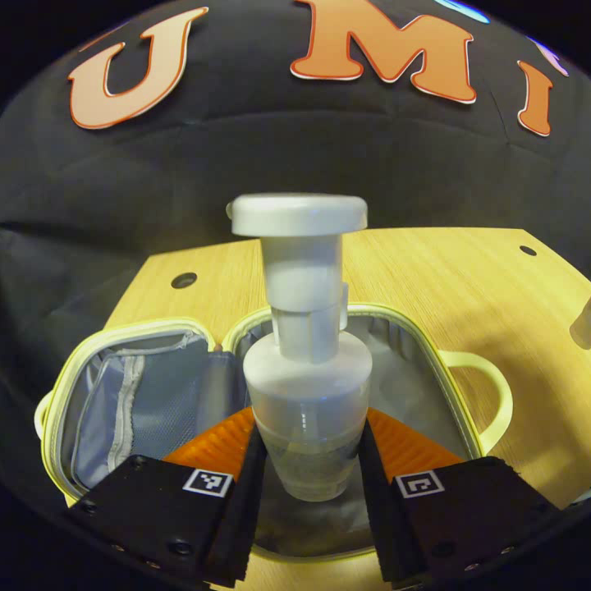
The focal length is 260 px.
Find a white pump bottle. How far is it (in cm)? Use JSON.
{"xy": [308, 362], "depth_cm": 8.7}
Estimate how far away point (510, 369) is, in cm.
29.4
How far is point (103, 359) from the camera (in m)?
0.246
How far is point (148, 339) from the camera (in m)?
0.283
